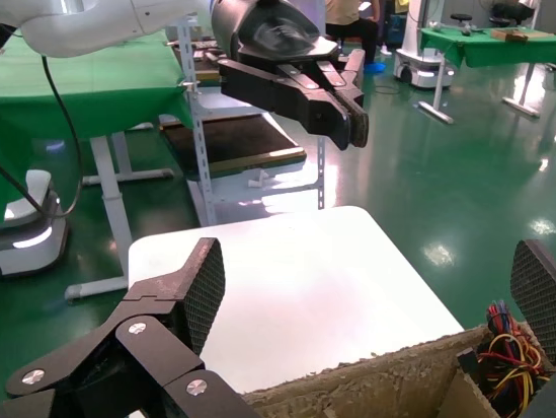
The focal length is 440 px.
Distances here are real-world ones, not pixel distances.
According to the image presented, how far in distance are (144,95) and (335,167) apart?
1627 millimetres

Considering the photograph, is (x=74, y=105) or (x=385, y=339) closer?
(x=385, y=339)

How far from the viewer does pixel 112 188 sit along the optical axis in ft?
5.204

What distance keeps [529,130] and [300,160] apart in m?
2.329

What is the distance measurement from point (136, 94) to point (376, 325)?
1001 mm

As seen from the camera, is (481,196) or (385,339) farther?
(481,196)

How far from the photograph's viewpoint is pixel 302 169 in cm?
196.2

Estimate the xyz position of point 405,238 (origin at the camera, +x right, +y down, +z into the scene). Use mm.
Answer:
(639, 149, 2139)

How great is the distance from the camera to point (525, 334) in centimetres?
41.0

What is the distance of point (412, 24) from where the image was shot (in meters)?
3.886

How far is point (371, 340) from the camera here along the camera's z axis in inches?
30.58

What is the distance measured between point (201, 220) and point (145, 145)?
4.063 ft

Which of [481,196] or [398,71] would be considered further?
[398,71]

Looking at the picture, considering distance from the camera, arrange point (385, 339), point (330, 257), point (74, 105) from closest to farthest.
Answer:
point (385, 339), point (330, 257), point (74, 105)

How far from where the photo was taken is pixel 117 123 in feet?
4.652

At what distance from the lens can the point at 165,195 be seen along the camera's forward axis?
2440mm

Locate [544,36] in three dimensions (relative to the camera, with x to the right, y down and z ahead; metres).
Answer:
(2.056, -1.342, 3.193)

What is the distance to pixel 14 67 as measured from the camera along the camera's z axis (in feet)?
5.229

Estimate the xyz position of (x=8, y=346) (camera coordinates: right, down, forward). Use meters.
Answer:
(-0.894, 0.463, 1.592)

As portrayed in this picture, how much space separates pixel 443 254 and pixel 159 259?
1477 mm

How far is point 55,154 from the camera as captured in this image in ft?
9.597

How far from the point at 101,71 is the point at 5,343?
0.968 metres

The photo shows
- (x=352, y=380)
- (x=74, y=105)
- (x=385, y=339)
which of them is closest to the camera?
(x=352, y=380)
